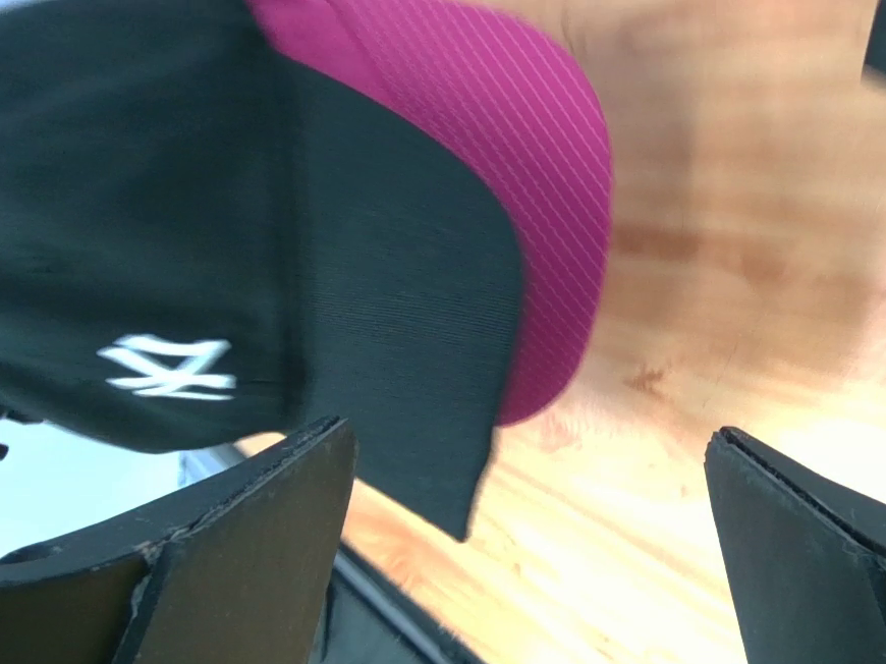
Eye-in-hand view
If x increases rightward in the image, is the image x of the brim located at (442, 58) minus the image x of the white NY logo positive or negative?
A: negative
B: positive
B
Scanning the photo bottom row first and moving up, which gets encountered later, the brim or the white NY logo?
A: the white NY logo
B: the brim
B
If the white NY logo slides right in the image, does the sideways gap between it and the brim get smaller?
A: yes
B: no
A
